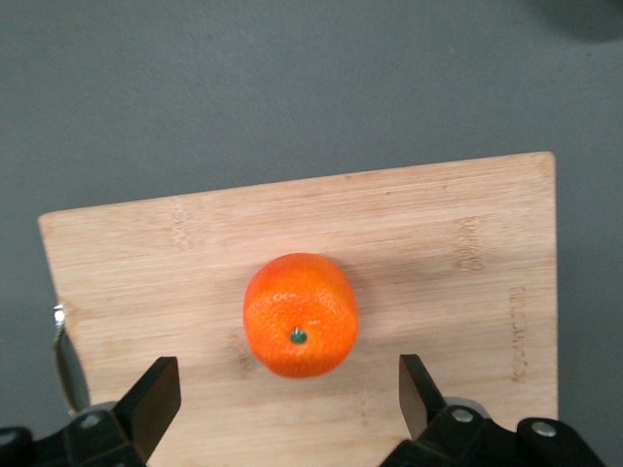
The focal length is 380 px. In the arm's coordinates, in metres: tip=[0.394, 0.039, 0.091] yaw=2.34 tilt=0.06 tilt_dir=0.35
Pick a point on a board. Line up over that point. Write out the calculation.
Board: pixel (444, 247)
Going straight down, the gripper lands at: (296, 347)
Error right in the picture ~ 0.093 m
Error up in the picture ~ 0.043 m
Picture right, in the arm's axes = (cos(yaw), sin(yaw)) = (cos(2.34), sin(2.34)) = (-0.696, 0.718)
Picture up, in the arm's axes = (-sin(yaw), cos(yaw)) = (-0.718, -0.696)
Move = error right * picture right + error up * picture up = 0.093 * (-0.696, 0.718) + 0.043 * (-0.718, -0.696) = (-0.096, 0.037) m
Target = tip + move = (0.394, 0.039) + (-0.096, 0.037) = (0.298, 0.076) m
Length of the move = sqrt((-0.096)**2 + 0.037**2) = 0.103 m
Already lined up (within 0.02 m)? 0.103 >= 0.02, so no
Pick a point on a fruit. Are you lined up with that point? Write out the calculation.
Fruit: pixel (299, 310)
Going straight down, the gripper lands at: (296, 347)
Error right in the picture ~ 0.003 m
Error up in the picture ~ 0.020 m
Picture right, in the arm's axes = (cos(yaw), sin(yaw)) = (cos(2.34), sin(2.34)) = (-0.696, 0.718)
Picture up, in the arm's axes = (-sin(yaw), cos(yaw)) = (-0.718, -0.696)
Move = error right * picture right + error up * picture up = 0.003 * (-0.696, 0.718) + 0.020 * (-0.718, -0.696) = (-0.016, -0.012) m
Target = tip + move = (0.394, 0.039) + (-0.016, -0.012) = (0.378, 0.027) m
Length of the move = sqrt((-0.016)**2 + (-0.012)**2) = 0.02000 m
Lined up (within 0.02 m)? 0.02000 >= 0.02, so no
